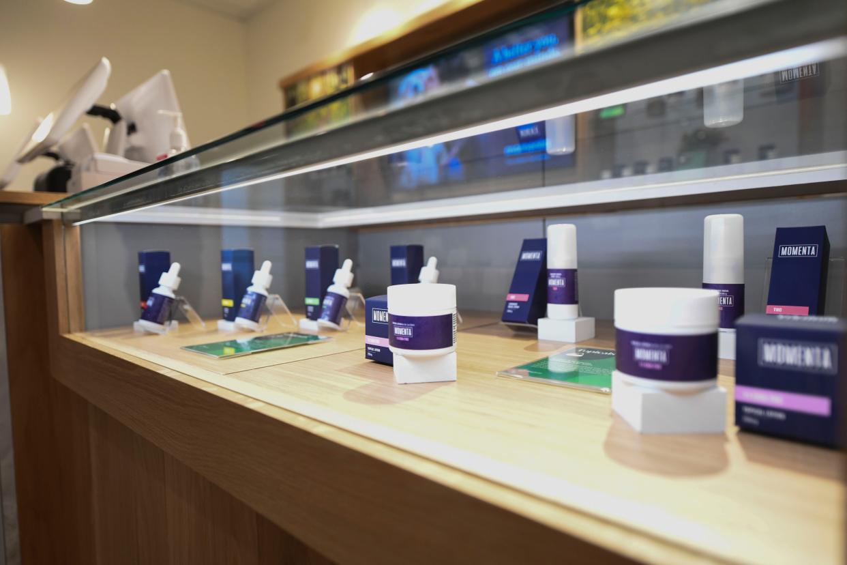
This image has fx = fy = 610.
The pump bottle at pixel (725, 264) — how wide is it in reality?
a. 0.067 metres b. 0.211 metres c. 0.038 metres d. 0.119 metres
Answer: c.
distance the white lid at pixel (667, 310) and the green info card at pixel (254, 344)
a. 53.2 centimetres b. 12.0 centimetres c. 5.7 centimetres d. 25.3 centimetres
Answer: a.
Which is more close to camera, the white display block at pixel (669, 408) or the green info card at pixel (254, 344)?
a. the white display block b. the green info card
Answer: a.
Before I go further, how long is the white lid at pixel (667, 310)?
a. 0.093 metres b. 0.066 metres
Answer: b.
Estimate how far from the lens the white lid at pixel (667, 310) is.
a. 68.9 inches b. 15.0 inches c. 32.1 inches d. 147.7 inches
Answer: b.
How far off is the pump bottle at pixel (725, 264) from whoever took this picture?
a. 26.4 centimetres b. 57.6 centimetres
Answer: b.
